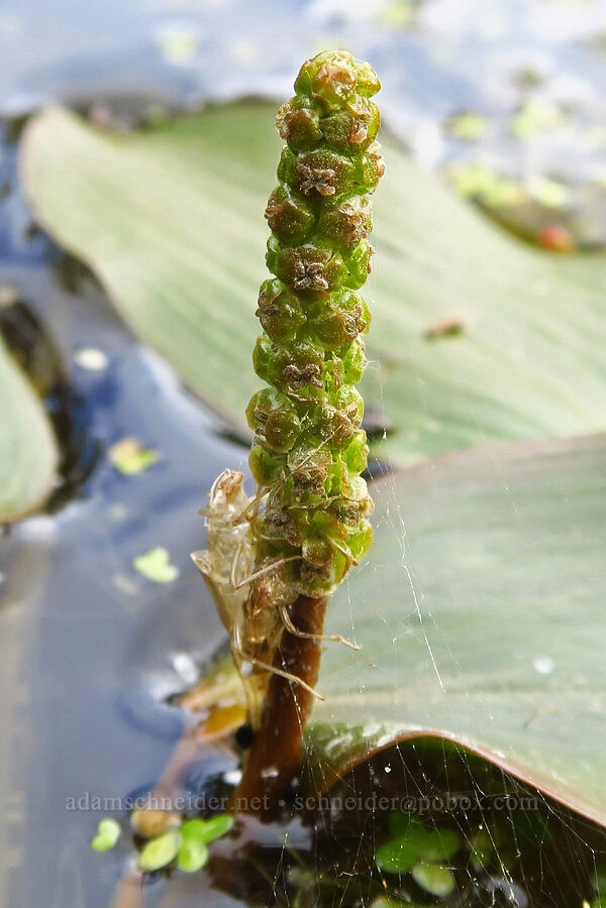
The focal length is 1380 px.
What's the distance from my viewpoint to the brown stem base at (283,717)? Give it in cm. 8.7
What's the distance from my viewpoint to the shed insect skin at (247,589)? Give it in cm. 8.2
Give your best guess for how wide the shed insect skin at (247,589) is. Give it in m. 0.006
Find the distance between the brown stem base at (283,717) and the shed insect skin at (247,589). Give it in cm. 1.0
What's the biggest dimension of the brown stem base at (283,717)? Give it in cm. 1.4
